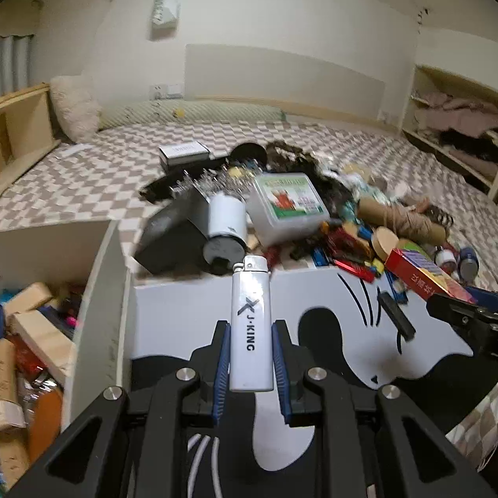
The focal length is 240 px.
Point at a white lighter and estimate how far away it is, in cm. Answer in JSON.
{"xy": [252, 351], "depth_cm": 11.2}
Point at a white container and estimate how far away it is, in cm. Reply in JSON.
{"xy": [285, 207], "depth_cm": 32.6}
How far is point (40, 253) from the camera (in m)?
0.210
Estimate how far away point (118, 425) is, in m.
0.051
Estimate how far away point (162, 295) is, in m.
0.298
